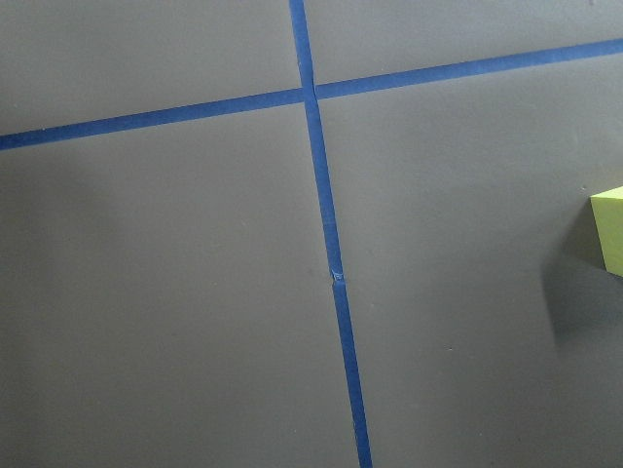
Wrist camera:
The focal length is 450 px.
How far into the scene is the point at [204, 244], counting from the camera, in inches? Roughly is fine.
13 inches
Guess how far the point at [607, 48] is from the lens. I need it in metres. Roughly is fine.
0.32 metres
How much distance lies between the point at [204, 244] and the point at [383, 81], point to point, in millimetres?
171 millimetres
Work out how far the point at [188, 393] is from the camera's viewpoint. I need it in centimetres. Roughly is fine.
34 centimetres
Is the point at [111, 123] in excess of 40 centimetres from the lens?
no
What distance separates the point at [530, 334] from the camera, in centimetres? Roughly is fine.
34 centimetres
